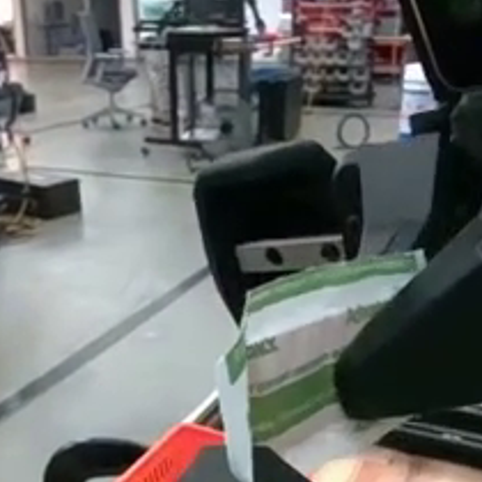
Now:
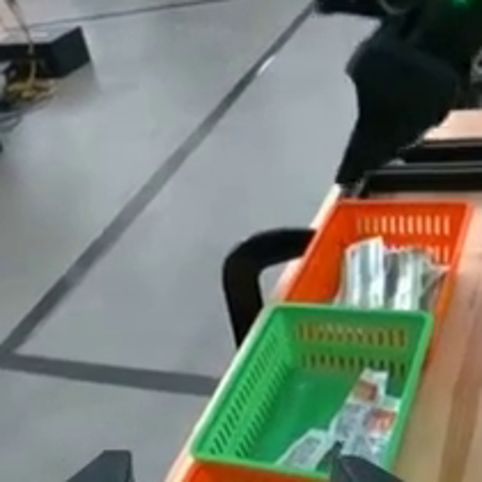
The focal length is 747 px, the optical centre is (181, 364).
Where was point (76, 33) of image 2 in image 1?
[73, 184]
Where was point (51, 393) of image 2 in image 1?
out of view
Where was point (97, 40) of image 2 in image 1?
[93, 194]
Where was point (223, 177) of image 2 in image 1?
[174, 348]
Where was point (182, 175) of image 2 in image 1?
[135, 337]
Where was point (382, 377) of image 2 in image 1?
out of view
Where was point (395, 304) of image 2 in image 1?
out of view
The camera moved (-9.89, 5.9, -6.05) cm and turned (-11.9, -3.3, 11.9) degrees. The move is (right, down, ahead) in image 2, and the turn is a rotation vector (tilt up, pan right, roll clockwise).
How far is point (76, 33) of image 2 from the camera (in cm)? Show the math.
In image 1: (73, 184)
Lens distortion: small
Corrected for the turn = (73, 184) rotated by (11.9, 3.3, -11.9) degrees = (57, 36)
Shift in x = 57 - 76 = -19 px
Pixels from centre = 57 - 181 = -124 px
Depth = (focal length * move right - pixels from centre * move ahead) / shift = (747 * (-9.89) - (-124) * (-6.05)) / (-19) = (-7387.83 - 750.2) / (-19) = -8138.03 / (-19) = 428.3 cm
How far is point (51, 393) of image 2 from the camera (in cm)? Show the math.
In image 1: out of view, so can't triangulate
Estimated depth ≈ 202.4 cm
